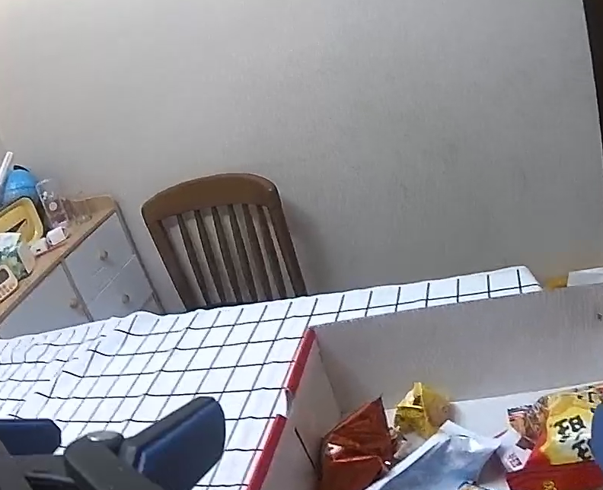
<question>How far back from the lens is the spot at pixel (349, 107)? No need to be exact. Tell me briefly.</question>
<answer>The camera is separated from the spot at pixel (349, 107) by 1.3 meters.</answer>
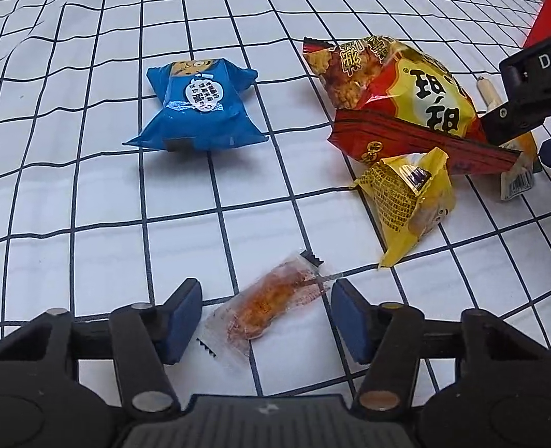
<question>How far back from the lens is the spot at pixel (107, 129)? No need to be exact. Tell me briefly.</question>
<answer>The camera is separated from the spot at pixel (107, 129) by 0.2 meters.</answer>
